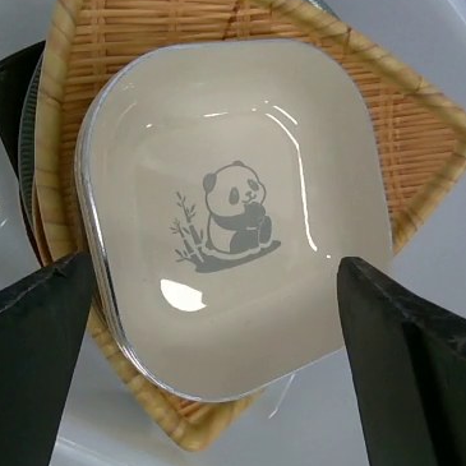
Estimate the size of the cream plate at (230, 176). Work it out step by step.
True size: about 14.8 cm
Edges: (198, 45), (276, 378)
Apparent size = sqrt((276 - 198)^2 + (378 - 45)^2) = 342 px
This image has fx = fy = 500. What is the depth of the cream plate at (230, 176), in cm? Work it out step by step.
Distance from the camera = focal length * true size / apparent size = 500 * 14.8 / 342 = 21.6 cm
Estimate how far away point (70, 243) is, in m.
0.212
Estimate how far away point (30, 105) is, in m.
0.225
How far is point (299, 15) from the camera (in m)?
0.248
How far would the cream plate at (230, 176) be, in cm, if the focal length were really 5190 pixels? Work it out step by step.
Distance from the camera = focal length * true size / apparent size = 5190 * 14.8 / 342 = 224.6 cm
